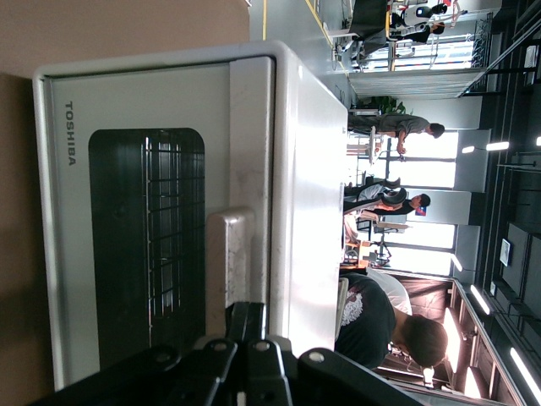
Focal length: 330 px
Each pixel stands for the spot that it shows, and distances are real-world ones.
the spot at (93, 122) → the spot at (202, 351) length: 0.171m.
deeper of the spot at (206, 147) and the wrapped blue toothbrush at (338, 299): Not in this picture.
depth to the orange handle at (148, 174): No orange handle in this image.
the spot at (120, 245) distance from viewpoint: 0.233m.
